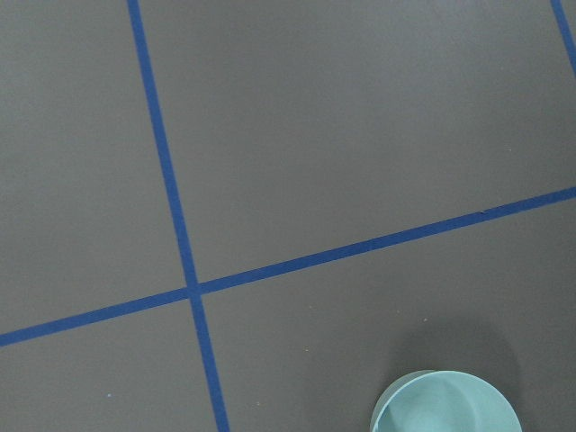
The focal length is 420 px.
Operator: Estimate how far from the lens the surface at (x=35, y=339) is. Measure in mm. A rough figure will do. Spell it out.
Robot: Three hundred fifty-nine millimetres
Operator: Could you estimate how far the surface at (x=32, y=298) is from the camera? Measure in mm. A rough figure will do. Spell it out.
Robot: Three hundred sixty-two millimetres
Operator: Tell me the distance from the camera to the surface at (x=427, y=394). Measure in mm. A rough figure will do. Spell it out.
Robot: Three hundred sixty-eight millimetres
